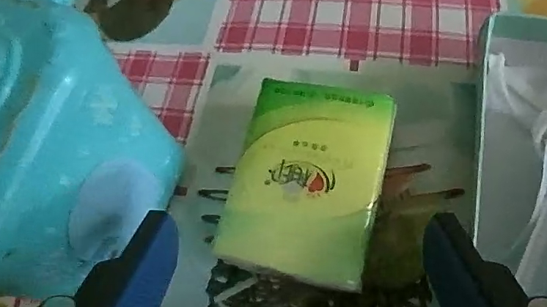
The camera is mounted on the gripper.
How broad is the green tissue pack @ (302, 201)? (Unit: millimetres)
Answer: approx. 46 millimeters
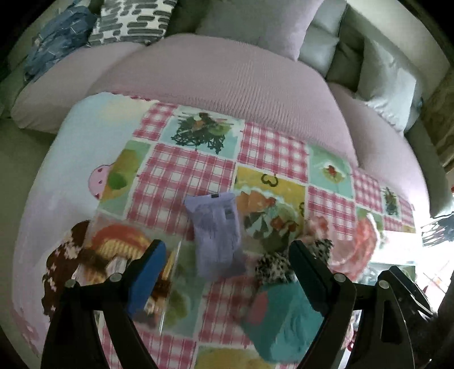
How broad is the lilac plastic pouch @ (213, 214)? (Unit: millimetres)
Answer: approx. 52 millimeters
